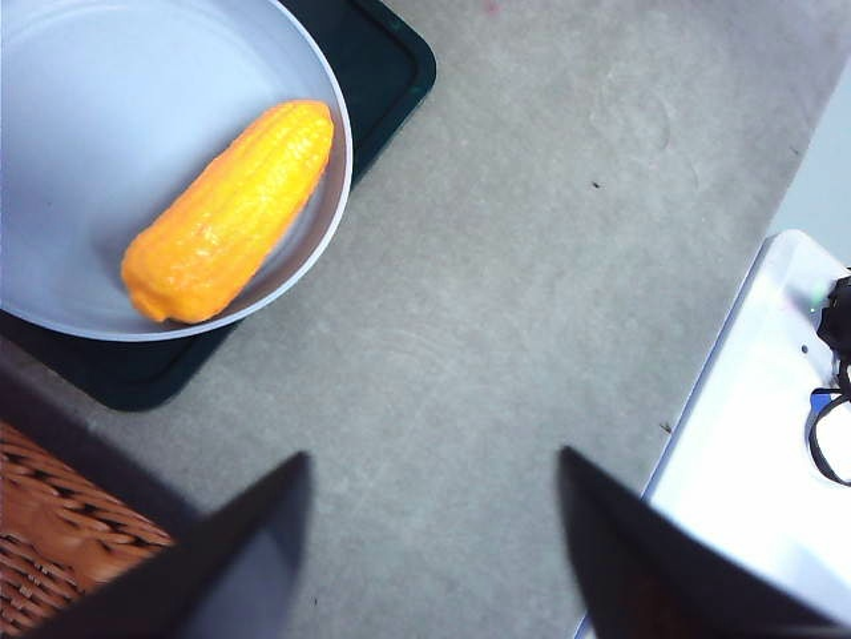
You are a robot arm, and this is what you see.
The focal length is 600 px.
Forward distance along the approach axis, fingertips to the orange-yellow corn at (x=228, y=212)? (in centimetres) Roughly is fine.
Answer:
approx. 16 cm
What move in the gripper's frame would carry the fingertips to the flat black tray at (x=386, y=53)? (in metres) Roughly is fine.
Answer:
left by 0.03 m; up by 0.09 m; forward by 0.29 m
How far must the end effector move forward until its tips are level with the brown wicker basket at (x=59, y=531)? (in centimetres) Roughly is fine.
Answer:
approx. 8 cm
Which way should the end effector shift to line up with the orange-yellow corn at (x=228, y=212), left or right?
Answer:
left
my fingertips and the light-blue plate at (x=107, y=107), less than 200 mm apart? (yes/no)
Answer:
no
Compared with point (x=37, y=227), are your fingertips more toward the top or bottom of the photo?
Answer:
bottom
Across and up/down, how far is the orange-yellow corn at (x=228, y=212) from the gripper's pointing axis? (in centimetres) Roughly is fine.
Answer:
left by 9 cm; up by 2 cm
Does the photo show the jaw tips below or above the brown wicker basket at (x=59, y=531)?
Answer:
above
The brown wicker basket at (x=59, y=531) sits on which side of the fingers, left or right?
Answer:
left
